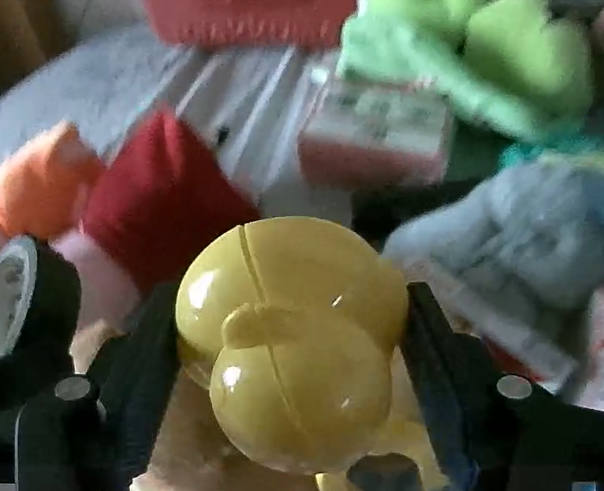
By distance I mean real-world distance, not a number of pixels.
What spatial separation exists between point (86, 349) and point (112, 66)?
47.3 centimetres

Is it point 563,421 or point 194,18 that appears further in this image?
point 194,18

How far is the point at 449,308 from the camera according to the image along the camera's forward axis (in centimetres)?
22.9

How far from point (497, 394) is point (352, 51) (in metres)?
0.34

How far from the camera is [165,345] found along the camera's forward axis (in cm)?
9.4

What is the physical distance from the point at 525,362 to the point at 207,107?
38.9 centimetres

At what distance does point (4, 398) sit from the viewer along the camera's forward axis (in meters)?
0.11

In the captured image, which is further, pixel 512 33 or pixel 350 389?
pixel 512 33

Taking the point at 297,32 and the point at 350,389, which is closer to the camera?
the point at 350,389

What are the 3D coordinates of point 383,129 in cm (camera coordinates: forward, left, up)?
(34.9, -6.0, 8.4)

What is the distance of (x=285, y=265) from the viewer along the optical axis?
0.286 feet

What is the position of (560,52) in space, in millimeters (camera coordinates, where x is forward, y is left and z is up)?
(272, -173, 121)

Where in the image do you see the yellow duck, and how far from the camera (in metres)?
[295, 360], 0.079 metres

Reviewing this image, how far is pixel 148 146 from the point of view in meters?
0.30

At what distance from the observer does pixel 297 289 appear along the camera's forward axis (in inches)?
3.39

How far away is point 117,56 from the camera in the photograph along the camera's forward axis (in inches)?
23.29

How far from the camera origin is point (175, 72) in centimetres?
52.6

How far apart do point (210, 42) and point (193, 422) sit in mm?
466
